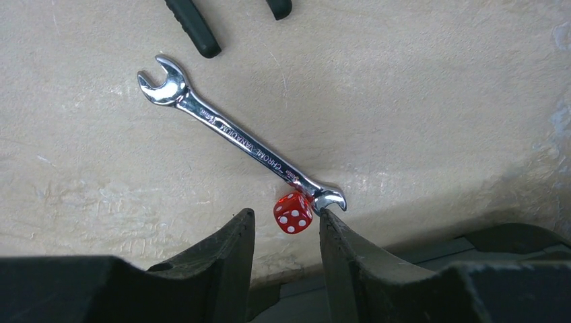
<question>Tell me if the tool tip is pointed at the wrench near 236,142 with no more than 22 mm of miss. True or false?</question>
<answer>False.</answer>
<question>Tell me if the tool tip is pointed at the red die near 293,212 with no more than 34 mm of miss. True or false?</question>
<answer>True.</answer>
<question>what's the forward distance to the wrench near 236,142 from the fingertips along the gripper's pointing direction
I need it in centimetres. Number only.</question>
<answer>3.9</answer>
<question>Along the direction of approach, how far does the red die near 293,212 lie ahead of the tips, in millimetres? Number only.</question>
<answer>12</answer>
